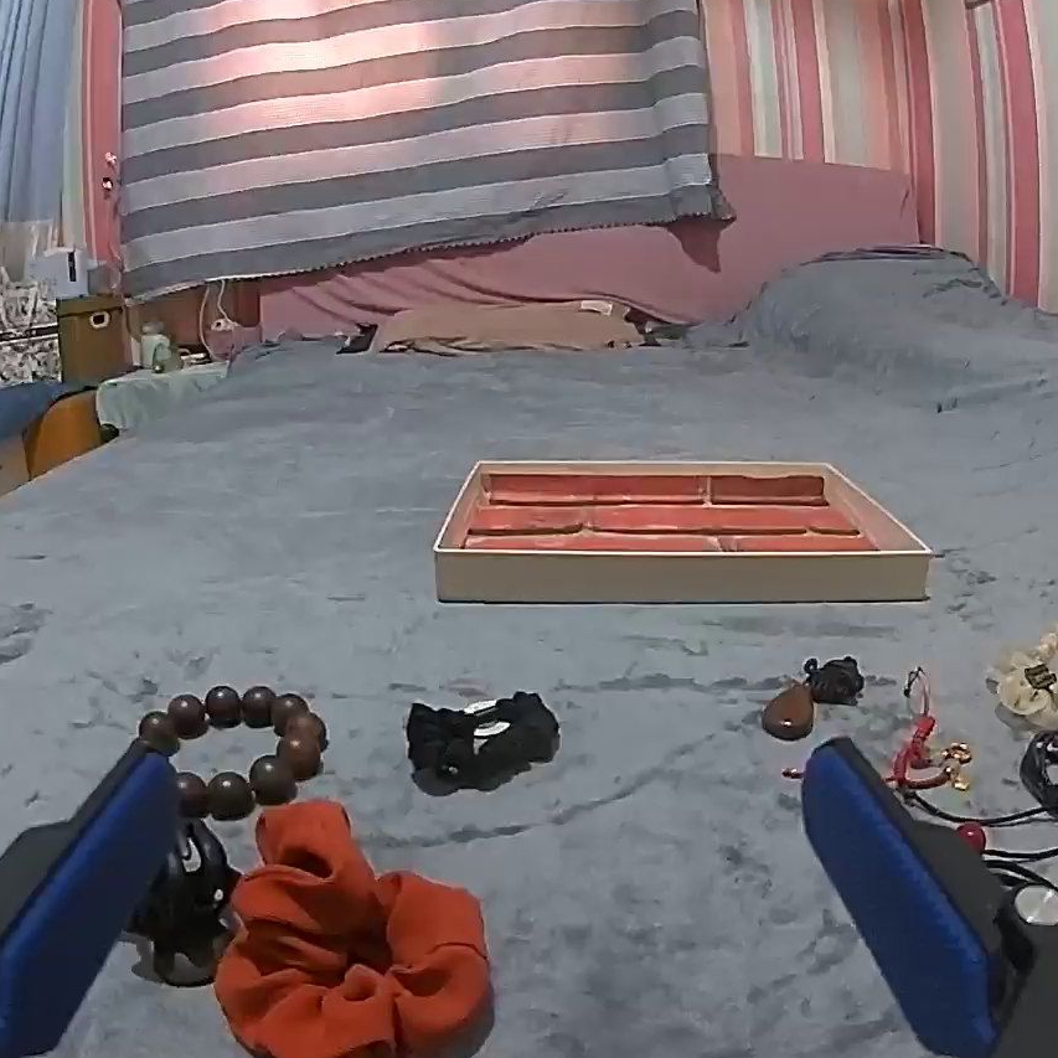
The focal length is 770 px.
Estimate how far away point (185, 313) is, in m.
2.171
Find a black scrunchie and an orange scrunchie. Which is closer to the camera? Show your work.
Black scrunchie: at (445, 749), depth: about 31.3 cm
Orange scrunchie: at (349, 974), depth: about 18.4 cm
Comparison: 18.4 < 31.3
Closer to the camera: orange scrunchie
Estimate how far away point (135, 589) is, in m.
0.510
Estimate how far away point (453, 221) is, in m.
1.995
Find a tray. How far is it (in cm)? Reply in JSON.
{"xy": [742, 520], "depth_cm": 62.0}
